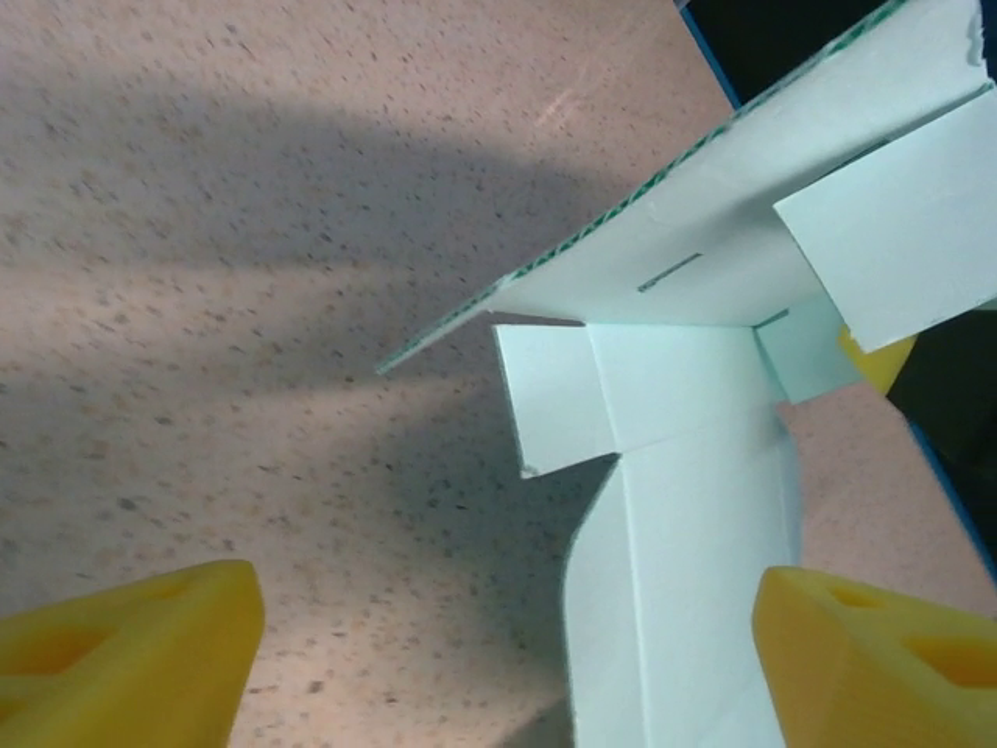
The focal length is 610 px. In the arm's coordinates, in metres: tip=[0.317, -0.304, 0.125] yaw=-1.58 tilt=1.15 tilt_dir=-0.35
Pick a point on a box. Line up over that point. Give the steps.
Box: at (686, 529)
Where the gripper would land: (269, 662)
Error right in the picture ≈ 0.107 m
Error up in the picture ≈ 0.043 m
Picture right, in the arm's axes = (cos(yaw), sin(yaw)) = (cos(-1.58), sin(-1.58)) = (-0.009, -1.000)
Picture up, in the arm's axes = (-sin(yaw), cos(yaw)) = (1.000, -0.009)
Move = error right * picture right + error up * picture up = 0.107 * (-0.009, -1.000) + 0.043 * (1.000, -0.009) = (0.042, -0.107) m
Goal = tip + move = (0.317, -0.304) + (0.042, -0.107) = (0.359, -0.411) m
Distance to move = sqrt(0.042^2 + (-0.107)^2) = 0.115 m
Lined up already (within 0.02 m)? 0.115 >= 0.02, so no
